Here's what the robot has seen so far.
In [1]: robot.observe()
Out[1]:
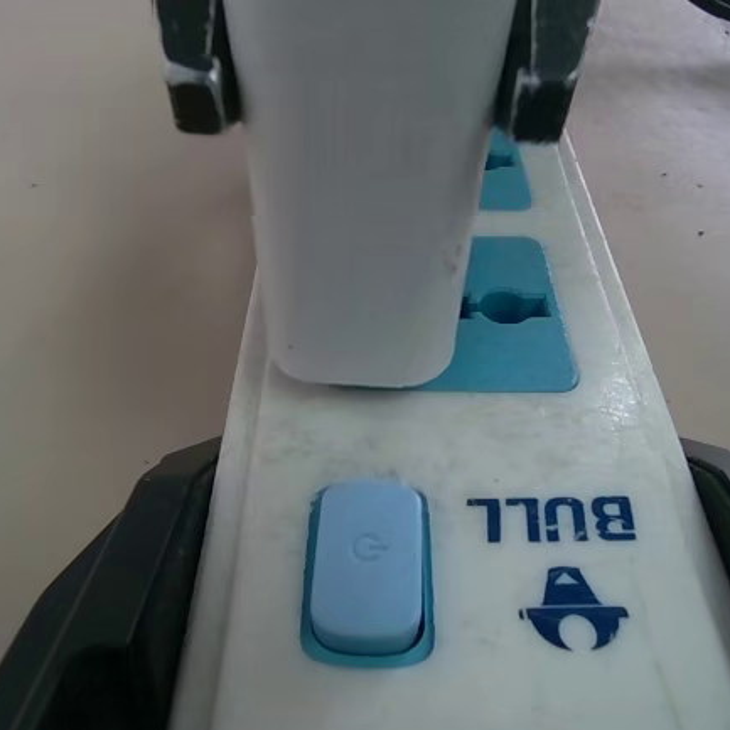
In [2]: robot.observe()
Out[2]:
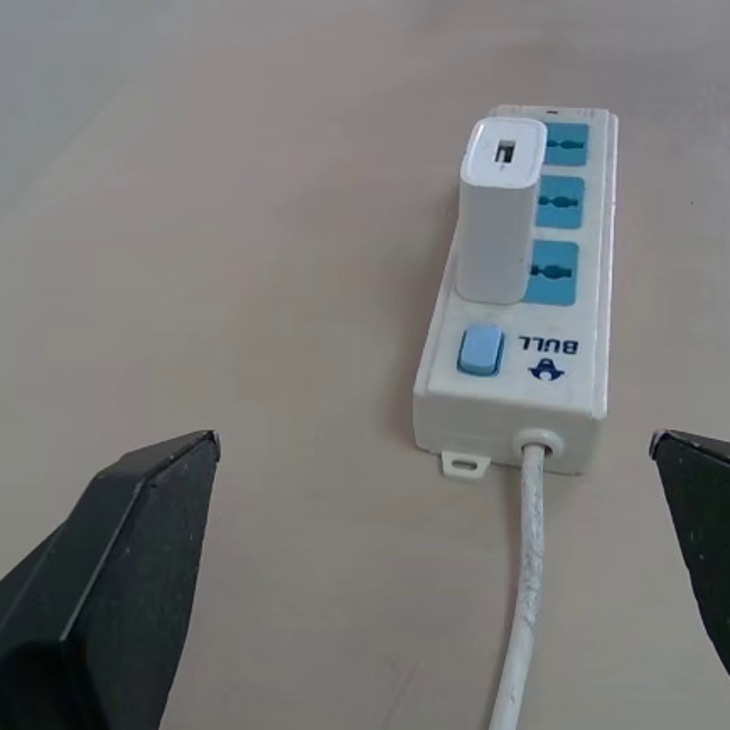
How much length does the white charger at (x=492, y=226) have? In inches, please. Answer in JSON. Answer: {"estimate_in": 2.2}
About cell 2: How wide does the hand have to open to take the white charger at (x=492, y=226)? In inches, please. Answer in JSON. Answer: {"estimate_in": 0.9}
